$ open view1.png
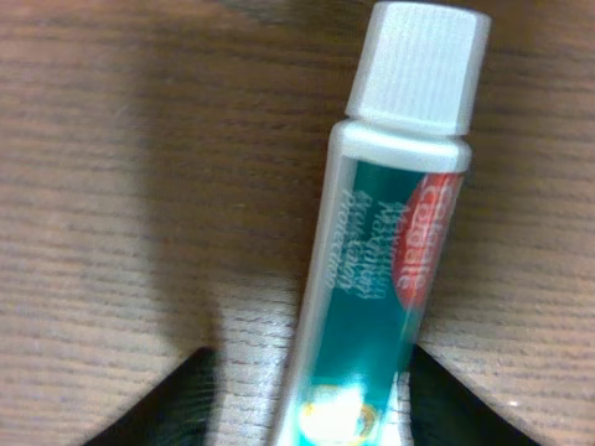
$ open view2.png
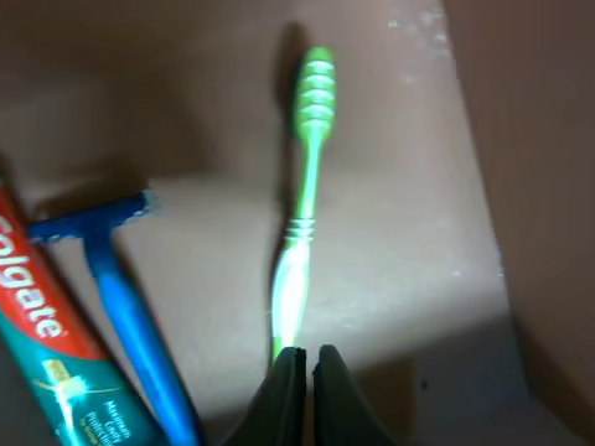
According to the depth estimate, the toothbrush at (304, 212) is 14.1 centimetres from the camera.
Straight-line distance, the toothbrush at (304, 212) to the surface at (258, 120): 3.8 centimetres.
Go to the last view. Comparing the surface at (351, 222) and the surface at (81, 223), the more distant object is the surface at (351, 222).
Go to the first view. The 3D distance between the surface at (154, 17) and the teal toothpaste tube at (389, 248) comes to 6.1 centimetres.
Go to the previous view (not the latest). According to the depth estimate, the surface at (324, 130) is 8.1 centimetres from the camera.
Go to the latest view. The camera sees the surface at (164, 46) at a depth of 13.8 centimetres.
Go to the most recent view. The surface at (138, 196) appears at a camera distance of 14.2 centimetres.
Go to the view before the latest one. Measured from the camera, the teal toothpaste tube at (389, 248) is 7.2 centimetres away.
